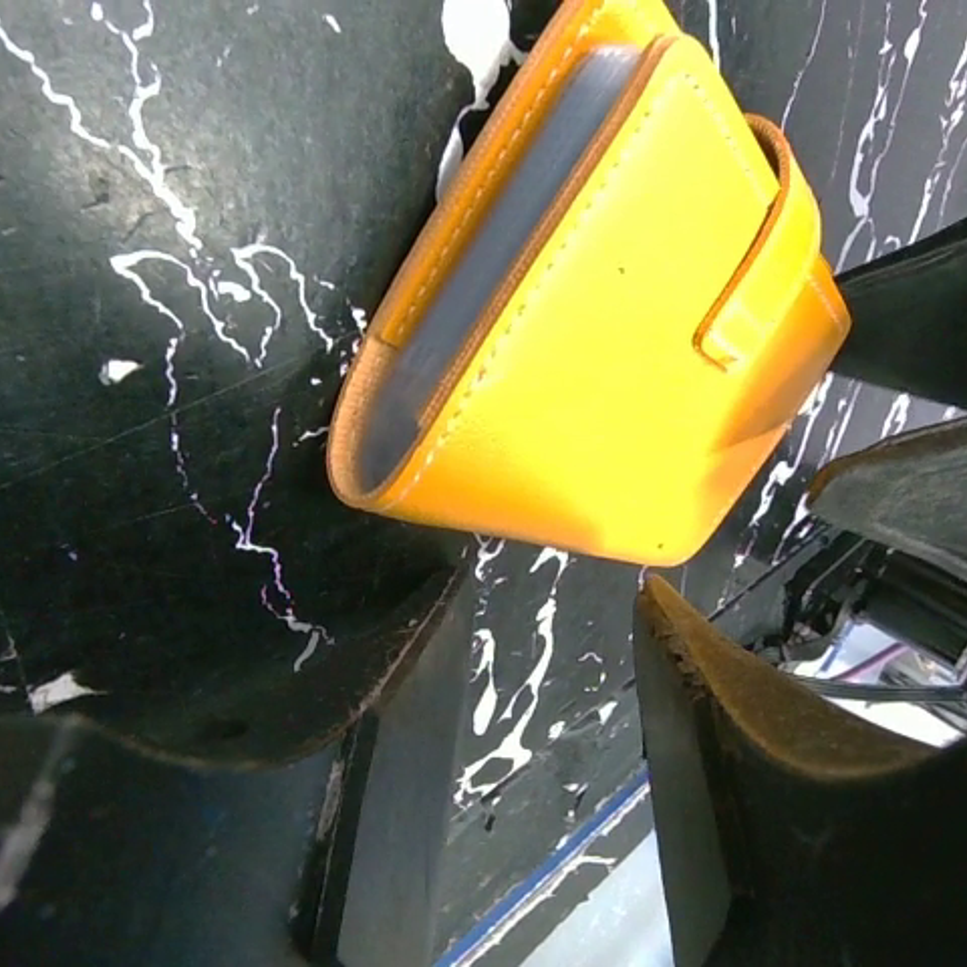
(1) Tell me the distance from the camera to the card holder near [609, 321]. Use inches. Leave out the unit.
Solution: 4.4
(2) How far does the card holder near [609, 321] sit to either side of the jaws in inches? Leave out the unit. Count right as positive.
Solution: +0.4
